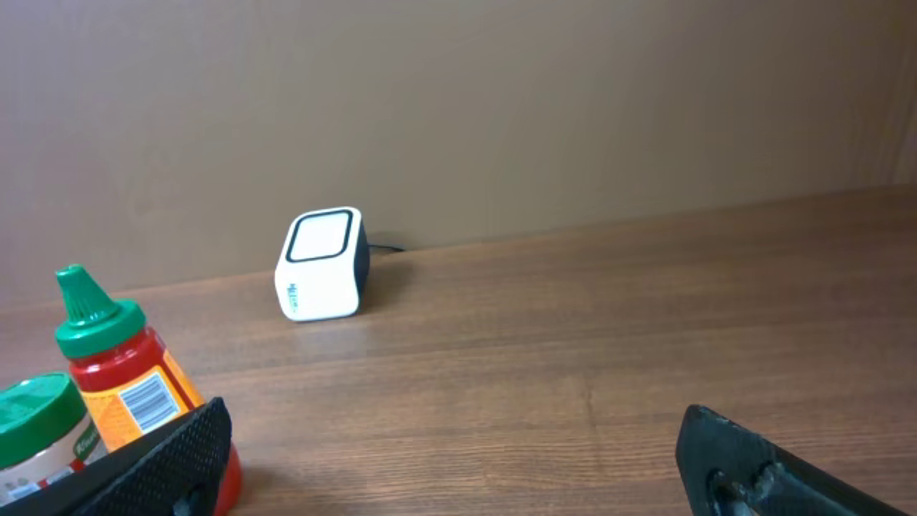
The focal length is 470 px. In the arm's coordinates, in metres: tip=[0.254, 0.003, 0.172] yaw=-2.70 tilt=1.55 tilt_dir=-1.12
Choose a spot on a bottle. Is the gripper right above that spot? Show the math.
Bottle: pixel (138, 392)
Spot straight below the gripper: below the image
Offset right in the image ≈ -0.190 m
Offset up in the image ≈ 0.125 m
Image right, in the arm's axes = (cos(yaw), sin(yaw)) = (cos(-2.70), sin(-2.70)) = (-0.904, -0.427)
Image up, in the arm's axes = (-sin(yaw), cos(yaw)) = (0.427, -0.904)
Move = offset right × image right + offset up × image up = -0.190 × (-0.904, -0.427) + 0.125 × (0.427, -0.904) = (0.225, -0.032) m
New position = tip + move = (0.254, 0.003) + (0.225, -0.032) = (0.479, -0.029) m
Length of the move = √(0.225² + (-0.032)²) = 0.227 m
Lined up (within 0.02 m)? 0.227 ≥ 0.02, so no
